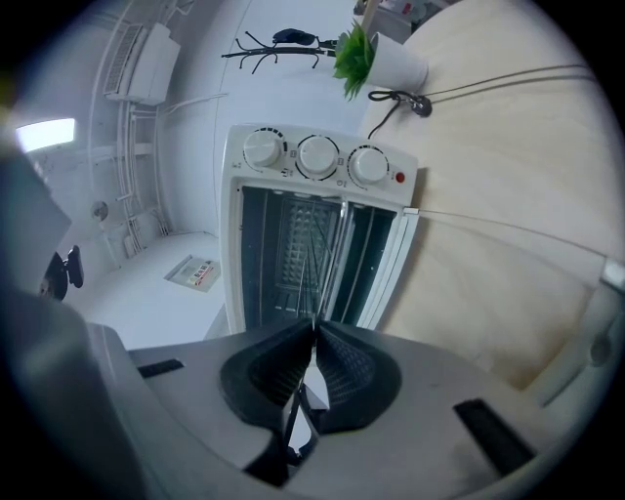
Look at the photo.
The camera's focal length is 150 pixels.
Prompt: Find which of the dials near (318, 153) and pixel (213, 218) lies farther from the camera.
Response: Pixel (213, 218)

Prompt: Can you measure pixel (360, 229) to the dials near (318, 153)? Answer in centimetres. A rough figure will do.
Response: About 15 centimetres

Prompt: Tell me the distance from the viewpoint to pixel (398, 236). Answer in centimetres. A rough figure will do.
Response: About 18 centimetres

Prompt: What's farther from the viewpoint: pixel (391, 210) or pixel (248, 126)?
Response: Pixel (391, 210)

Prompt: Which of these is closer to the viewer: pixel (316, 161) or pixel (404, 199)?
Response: Pixel (316, 161)

